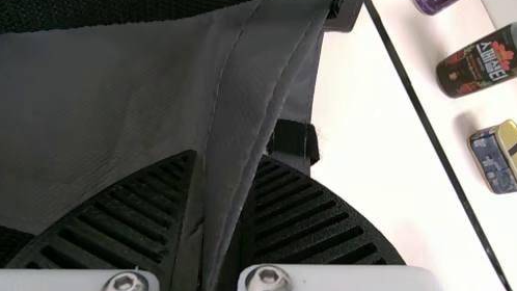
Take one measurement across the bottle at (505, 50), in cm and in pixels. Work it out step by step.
Actual size ≈ 6.2 cm
Endpoints: (498, 30), (516, 76)
Size in pixels = sqrt((516 - 498)^2 + (76 - 30)^2) = 49 px
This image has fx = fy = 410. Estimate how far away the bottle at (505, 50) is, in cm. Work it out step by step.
Depth = focal length * actual size / size in pixels = 410 * 6.2 / 49 = 51.9 cm
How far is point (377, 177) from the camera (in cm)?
47.5
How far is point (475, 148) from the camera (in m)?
0.574
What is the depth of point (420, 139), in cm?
53.3
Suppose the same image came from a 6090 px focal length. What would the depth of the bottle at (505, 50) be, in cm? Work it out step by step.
Depth = focal length * actual size / size in pixels = 6090 * 6.2 / 49 = 770.6 cm
